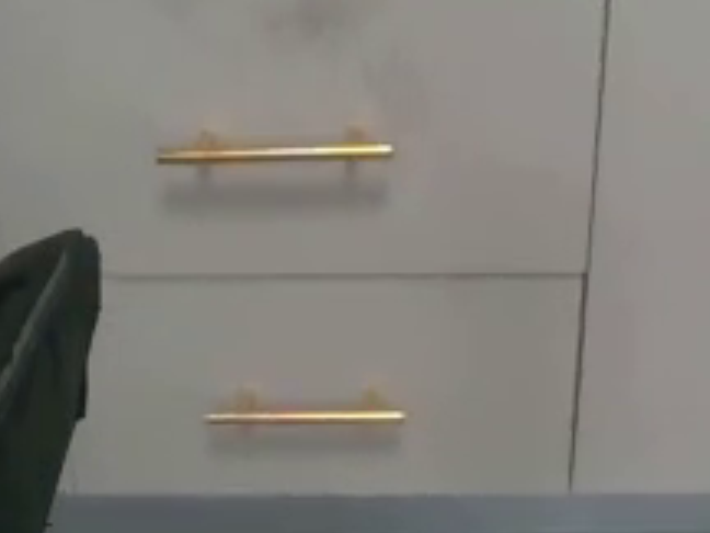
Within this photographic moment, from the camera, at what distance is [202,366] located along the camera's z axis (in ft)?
2.73

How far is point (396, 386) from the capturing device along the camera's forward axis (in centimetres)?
83.0

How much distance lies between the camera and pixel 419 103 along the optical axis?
68.6 cm

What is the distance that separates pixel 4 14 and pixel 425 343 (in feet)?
1.19

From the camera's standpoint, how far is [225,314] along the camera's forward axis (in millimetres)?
797

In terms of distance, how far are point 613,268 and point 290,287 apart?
0.23 meters

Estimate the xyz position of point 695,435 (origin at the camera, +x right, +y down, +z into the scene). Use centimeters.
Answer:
(27.6, 13.8, 84.9)

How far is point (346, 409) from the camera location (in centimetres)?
84.6

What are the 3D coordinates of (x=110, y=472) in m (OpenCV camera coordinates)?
(-0.204, 0.173, 0.911)

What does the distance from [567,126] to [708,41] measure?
102 mm

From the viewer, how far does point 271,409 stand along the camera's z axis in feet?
2.80

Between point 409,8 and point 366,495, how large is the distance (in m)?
0.43

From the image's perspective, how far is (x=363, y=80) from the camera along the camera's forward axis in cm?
67.9

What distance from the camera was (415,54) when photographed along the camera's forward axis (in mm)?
667

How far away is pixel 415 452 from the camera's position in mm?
871

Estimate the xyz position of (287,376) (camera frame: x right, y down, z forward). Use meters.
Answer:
(-0.051, 0.085, 0.831)

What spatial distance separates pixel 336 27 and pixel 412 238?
0.528 ft

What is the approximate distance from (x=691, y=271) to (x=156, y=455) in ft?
1.49
